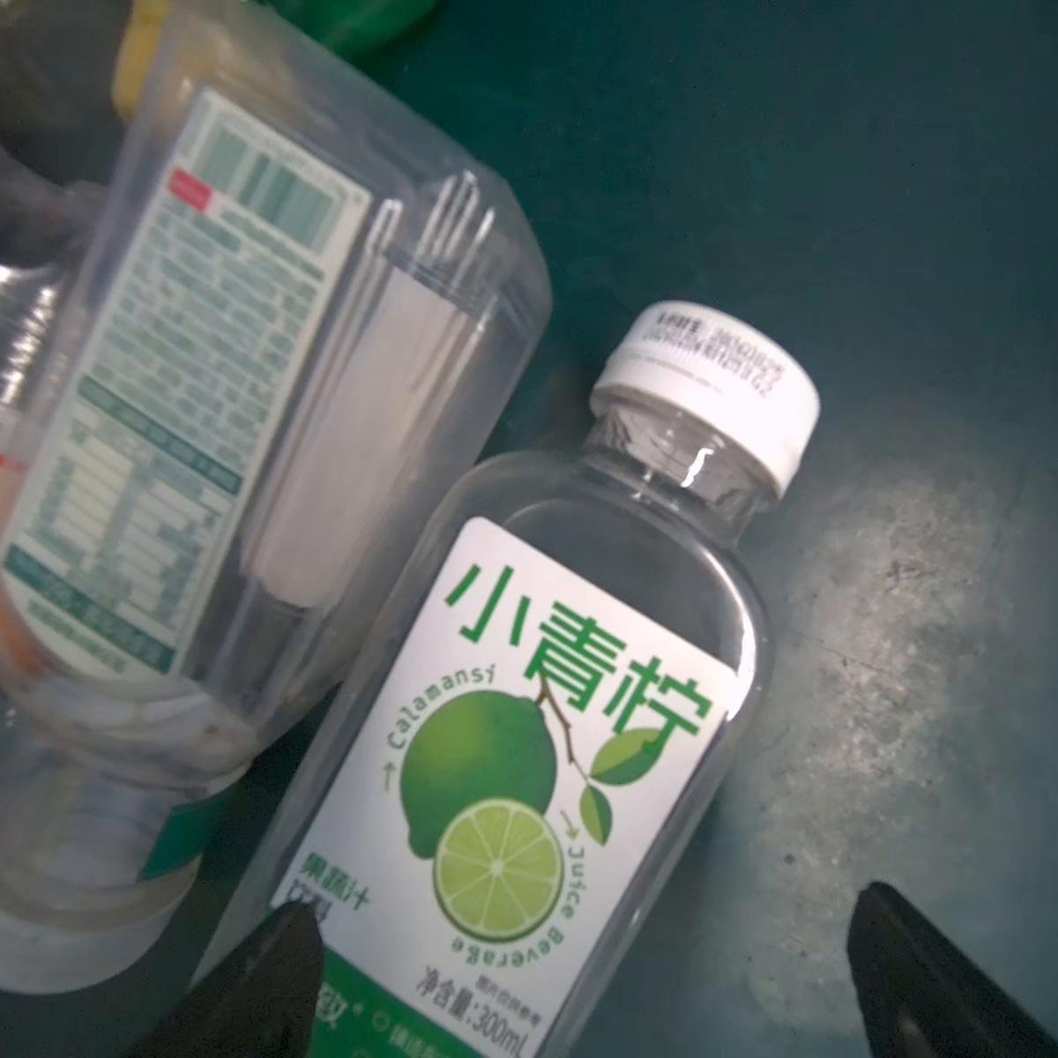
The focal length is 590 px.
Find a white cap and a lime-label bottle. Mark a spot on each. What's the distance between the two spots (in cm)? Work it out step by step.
White cap: at (694, 358), depth ~ 9.8 cm
Lime-label bottle: at (511, 769), depth ~ 9.7 cm
Offset across the image ~ 7.0 cm
Depth offset = 9.8 - 9.7 = 0.1 cm
Straight-line distance = sqrt(offset across the image**2 + depth offset**2) = sqrt(7.0**2 + 0.1**2) = 7.0 cm
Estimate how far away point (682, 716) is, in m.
0.096
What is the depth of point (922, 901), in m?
0.135
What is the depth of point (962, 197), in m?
0.134
